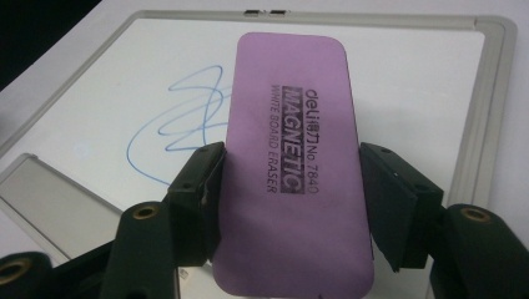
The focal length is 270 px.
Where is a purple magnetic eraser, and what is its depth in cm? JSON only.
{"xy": [292, 253], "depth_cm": 8.2}
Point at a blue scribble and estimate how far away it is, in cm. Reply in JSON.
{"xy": [181, 127], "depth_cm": 24.8}
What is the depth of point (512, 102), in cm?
17.6
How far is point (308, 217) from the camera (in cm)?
8.6
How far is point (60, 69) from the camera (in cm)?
41.2
